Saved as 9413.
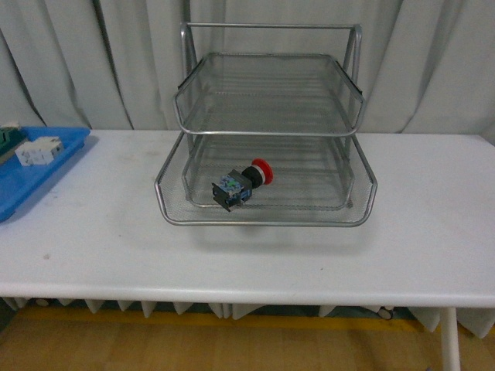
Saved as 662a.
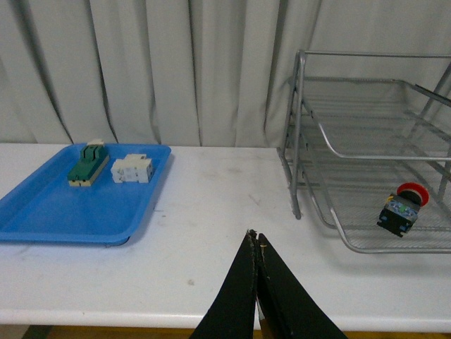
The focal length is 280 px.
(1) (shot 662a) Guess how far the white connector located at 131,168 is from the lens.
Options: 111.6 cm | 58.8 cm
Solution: 58.8 cm
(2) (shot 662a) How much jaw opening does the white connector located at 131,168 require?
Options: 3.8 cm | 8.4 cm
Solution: 8.4 cm
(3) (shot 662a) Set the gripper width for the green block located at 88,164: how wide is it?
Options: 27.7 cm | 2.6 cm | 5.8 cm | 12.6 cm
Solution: 5.8 cm
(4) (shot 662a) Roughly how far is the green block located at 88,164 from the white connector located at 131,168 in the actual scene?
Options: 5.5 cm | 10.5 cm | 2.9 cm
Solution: 10.5 cm
